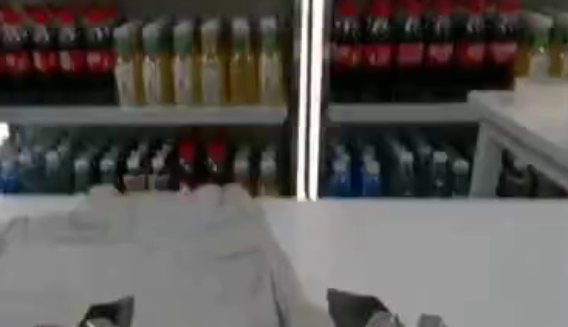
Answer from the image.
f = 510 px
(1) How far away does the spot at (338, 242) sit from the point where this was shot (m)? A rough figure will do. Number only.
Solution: 0.47
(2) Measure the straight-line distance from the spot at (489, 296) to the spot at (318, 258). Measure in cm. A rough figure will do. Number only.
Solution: 13
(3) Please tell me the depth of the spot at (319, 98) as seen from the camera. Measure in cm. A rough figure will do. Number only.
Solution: 116
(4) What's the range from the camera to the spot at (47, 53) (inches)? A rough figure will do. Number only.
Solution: 48
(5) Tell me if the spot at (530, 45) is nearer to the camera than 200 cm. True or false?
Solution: true
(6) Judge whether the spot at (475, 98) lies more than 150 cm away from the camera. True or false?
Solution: false
